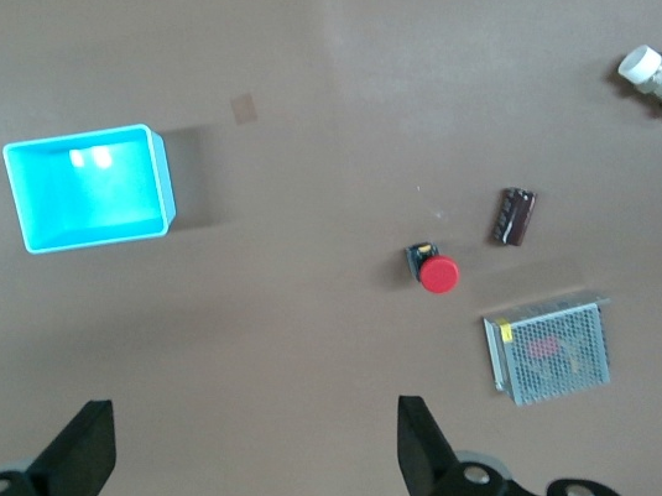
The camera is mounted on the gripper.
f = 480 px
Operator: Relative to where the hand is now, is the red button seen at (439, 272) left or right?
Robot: right
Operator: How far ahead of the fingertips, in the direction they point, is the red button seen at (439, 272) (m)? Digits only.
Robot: 0.312
